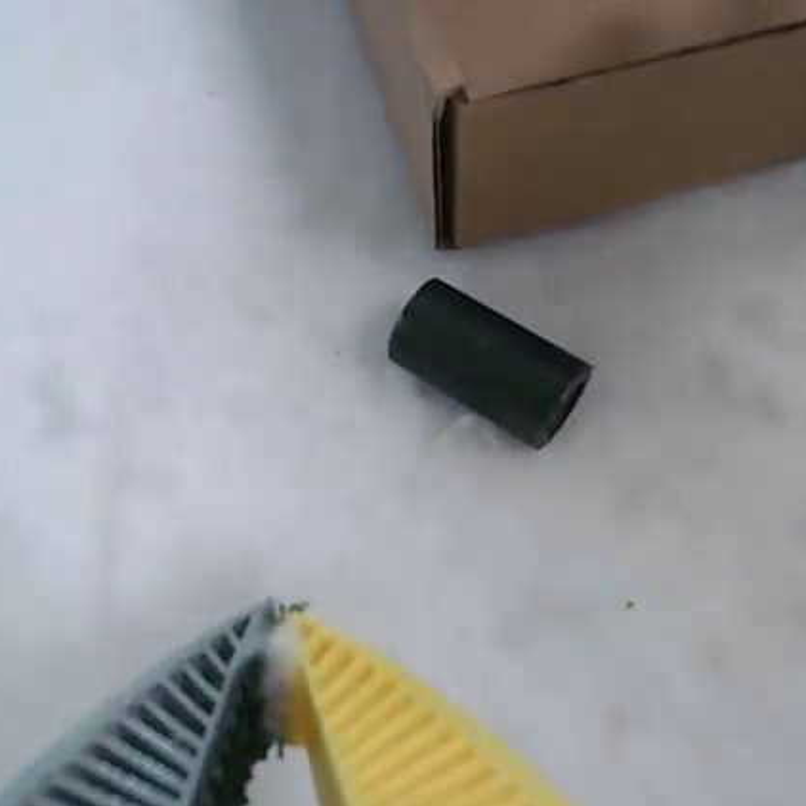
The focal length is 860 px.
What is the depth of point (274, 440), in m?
0.181
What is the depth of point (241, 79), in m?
0.218
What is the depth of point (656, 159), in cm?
17.3
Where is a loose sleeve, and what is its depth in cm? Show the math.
Pixel: (487, 361)
Edges: (402, 315), (571, 411)
Apparent size = sqrt((571 - 402)^2 + (411 - 315)^2) = 194 px
True size: about 3.8 cm
Distance = focal length * true size / apparent size = 860 * 3.8 / 194 = 16.8 cm
